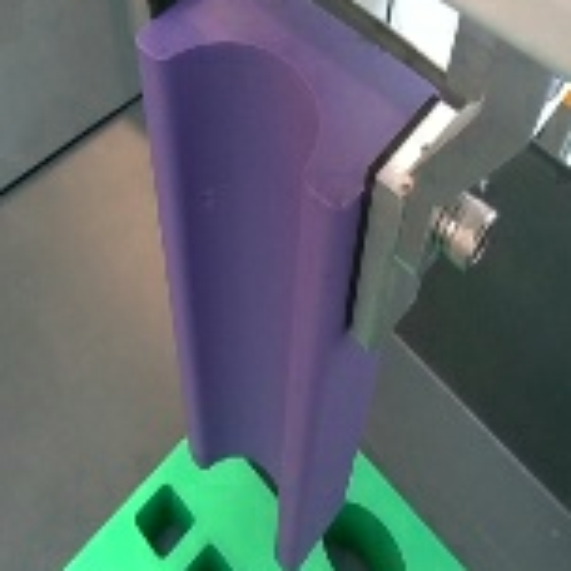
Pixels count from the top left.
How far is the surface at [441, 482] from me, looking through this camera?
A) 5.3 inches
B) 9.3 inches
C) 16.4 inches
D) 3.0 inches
C)
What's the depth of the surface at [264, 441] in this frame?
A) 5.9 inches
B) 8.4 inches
B)
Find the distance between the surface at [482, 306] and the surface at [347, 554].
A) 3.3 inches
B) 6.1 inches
B)
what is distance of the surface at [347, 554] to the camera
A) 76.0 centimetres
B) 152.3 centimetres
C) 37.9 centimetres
C)
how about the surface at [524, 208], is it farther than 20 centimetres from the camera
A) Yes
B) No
A)
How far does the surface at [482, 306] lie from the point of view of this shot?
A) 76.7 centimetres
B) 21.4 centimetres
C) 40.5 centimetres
C)
